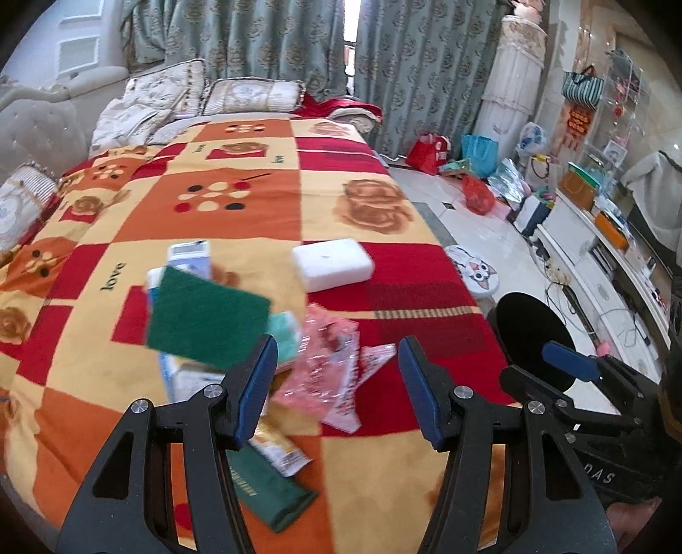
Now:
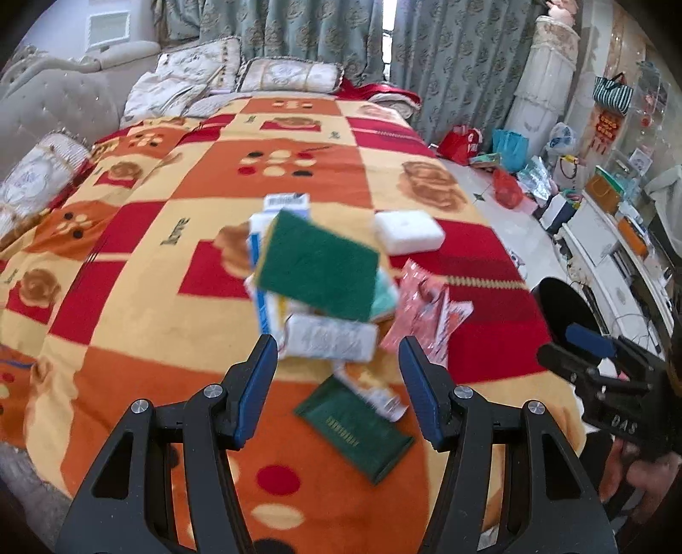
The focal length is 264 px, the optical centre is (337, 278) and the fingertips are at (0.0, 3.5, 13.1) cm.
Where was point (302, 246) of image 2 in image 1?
[185, 301]
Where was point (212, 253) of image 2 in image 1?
[140, 299]
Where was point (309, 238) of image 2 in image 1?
[192, 293]
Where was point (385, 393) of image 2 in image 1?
[281, 448]
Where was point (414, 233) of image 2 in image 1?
[335, 267]
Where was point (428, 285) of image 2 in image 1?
[333, 331]
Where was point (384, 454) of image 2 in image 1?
[282, 506]
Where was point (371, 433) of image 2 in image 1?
[267, 485]
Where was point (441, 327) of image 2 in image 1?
[349, 377]
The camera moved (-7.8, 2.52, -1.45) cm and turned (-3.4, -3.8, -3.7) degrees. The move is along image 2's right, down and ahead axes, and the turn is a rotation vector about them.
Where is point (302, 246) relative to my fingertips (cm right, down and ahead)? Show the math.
In image 1: (185, 301)
Lens distortion: too large to triangulate
Estimated depth: about 19.8 cm
Right of the camera = (x - centre x) * depth / focal length = (302 - 337) * 19.8 / 264 = -2.6 cm
Down from the camera = (y - centre y) * depth / focal length = (246 - 278) * 19.8 / 264 = -2.4 cm
Offset = (right, down, depth) - fingertips = (-2.6, -2.4, 19.8) - (0.0, 3.5, 13.1) = (-2.6, -5.9, 6.7) cm
Would closing now pinch that exact spot? no
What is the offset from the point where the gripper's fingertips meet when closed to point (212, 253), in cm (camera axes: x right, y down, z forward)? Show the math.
In image 1: (140, 299)
Lens distortion: too large to triangulate
Estimated depth: about 29.1 cm
Right of the camera: about -15.1 cm
Down from the camera: about -3.0 cm
Offset = (right, down, depth) - fingertips = (-15.1, -3.0, 29.1) - (0.0, 3.5, 13.1) = (-15.1, -6.5, 16.0) cm
Would closing now pinch that exact spot? no
